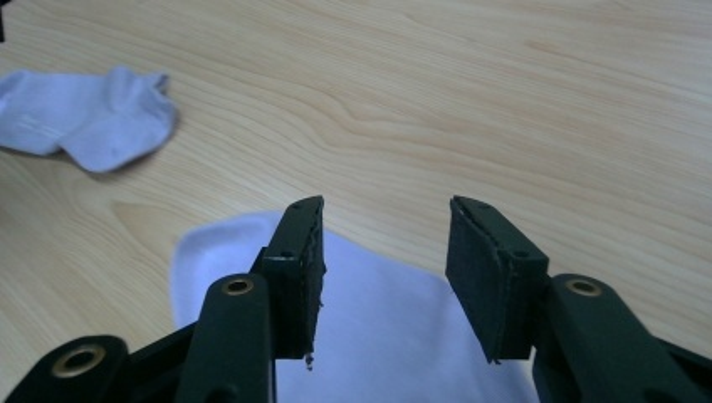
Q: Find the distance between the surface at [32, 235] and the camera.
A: roughly 0.219 meters
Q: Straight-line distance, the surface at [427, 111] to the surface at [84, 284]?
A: roughly 0.216 meters
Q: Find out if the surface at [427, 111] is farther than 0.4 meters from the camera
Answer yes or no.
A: no
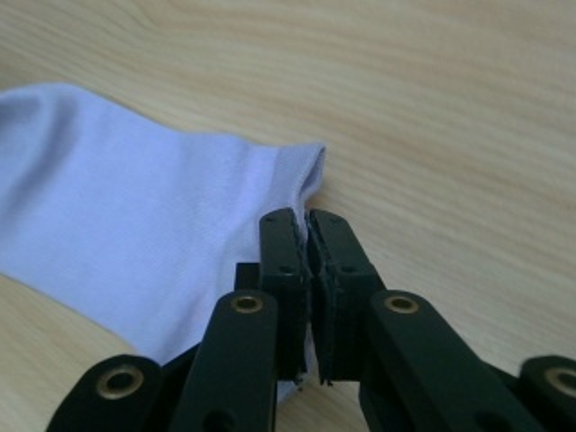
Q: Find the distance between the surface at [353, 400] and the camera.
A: roughly 0.112 meters
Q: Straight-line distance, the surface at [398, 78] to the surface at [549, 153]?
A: roughly 0.063 meters
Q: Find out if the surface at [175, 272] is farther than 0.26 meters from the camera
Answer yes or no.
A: no
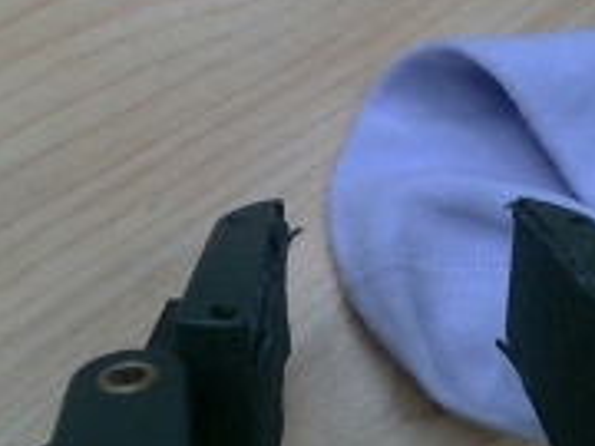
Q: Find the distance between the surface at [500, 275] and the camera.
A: roughly 0.114 meters
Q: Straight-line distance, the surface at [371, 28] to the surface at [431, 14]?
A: roughly 0.014 meters
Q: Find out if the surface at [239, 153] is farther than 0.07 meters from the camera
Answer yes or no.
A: yes
